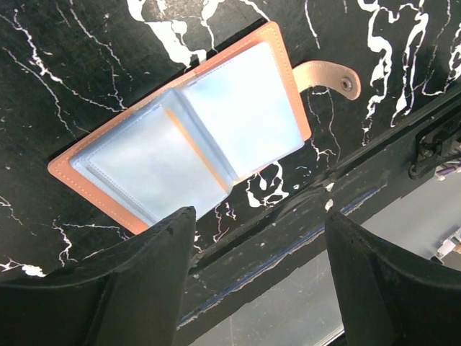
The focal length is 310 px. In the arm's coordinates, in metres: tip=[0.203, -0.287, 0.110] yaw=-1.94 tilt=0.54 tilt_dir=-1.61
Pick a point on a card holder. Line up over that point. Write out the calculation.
Card holder: at (218, 124)
Spot straight below the gripper: (196, 131)
Error right in the image ~ 0.015 m
Error up in the image ~ 0.002 m
Image right, in the arm's axes = (cos(yaw), sin(yaw)) = (cos(-1.94), sin(-1.94)) = (-0.361, -0.933)
Image up, in the arm's axes = (-sin(yaw), cos(yaw)) = (0.933, -0.361)
Move = error right * image right + error up * image up = 0.015 * (-0.361, -0.933) + 0.002 * (0.933, -0.361) = (-0.004, -0.015) m
Target = tip + move = (0.203, -0.287) + (-0.004, -0.015) = (0.199, -0.302) m
Length of the move = sqrt((-0.004)**2 + (-0.015)**2) = 0.016 m
Lined up already (within 0.02 m)? 0.016 < 0.02, so yes
